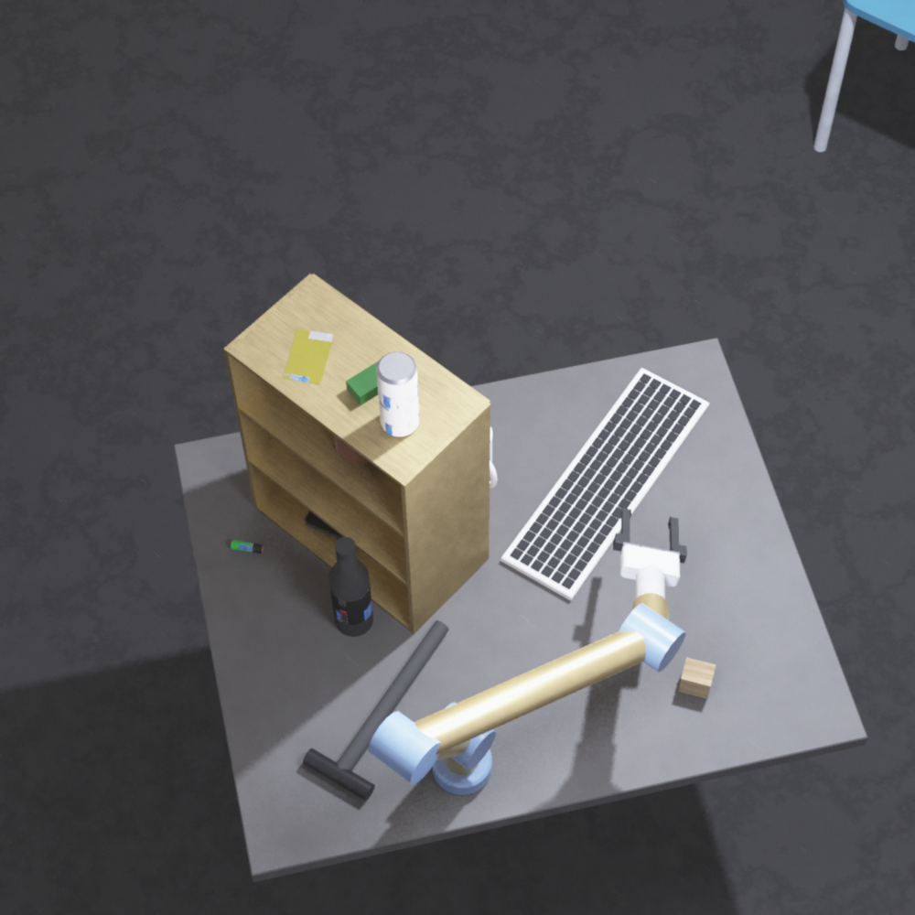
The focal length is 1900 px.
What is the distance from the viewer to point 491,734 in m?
2.692

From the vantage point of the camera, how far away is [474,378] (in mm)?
3949

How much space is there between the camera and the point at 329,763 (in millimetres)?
2784

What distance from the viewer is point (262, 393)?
9.211 ft

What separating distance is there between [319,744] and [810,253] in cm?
183.1

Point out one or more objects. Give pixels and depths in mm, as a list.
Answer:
- bottle (350, 590): 2802 mm
- keyboard (605, 483): 3047 mm

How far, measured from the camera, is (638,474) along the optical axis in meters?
3.059

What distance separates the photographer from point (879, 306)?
4.039 m

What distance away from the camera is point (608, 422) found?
310.9 cm

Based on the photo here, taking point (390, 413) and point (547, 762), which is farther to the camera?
point (547, 762)

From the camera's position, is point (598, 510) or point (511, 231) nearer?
point (598, 510)

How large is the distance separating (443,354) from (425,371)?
1334mm

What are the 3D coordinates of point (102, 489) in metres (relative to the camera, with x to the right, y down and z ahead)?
(-0.714, 0.065, 3.811)

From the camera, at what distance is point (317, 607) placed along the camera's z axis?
2.951 meters

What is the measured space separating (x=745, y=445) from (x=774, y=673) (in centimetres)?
41.2

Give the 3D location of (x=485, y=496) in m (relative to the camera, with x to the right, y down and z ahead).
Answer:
(0.041, 0.058, 2.817)

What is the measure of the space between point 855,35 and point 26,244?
1977mm

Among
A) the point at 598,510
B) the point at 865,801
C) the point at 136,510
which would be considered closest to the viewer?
the point at 598,510
